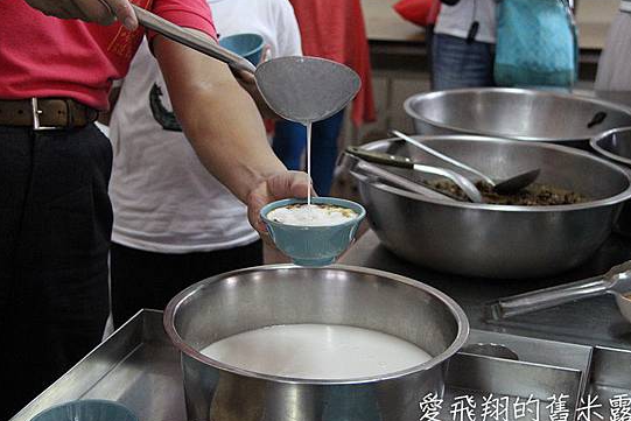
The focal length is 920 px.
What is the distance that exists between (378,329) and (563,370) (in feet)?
0.71

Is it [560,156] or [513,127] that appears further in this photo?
[513,127]

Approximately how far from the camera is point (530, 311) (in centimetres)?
125

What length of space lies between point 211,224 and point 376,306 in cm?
81

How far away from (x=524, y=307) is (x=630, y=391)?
6.9 inches

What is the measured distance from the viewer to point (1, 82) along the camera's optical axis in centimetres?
124

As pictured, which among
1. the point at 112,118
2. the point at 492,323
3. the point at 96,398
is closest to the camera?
the point at 96,398

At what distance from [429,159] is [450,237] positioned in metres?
0.35

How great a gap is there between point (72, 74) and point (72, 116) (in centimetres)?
6

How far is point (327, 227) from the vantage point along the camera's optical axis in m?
1.00

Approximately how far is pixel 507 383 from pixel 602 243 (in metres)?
0.38

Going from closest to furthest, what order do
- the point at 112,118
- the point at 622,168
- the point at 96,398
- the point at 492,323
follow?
the point at 96,398
the point at 492,323
the point at 622,168
the point at 112,118

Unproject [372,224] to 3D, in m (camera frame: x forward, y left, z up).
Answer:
(1.41, -0.09, -0.02)

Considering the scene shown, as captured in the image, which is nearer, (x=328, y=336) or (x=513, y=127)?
(x=328, y=336)

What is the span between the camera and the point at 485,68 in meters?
2.93

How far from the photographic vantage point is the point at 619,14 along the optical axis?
256cm

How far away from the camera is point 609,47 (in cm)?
258

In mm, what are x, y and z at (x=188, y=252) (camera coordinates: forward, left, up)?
(1855, 256, -84)

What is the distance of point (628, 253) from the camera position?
1.47 meters

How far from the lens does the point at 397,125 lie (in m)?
4.63

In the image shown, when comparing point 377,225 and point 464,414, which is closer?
point 464,414

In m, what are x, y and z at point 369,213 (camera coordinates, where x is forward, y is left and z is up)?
(1.40, -0.08, -0.01)

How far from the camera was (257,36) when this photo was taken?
1.70 metres
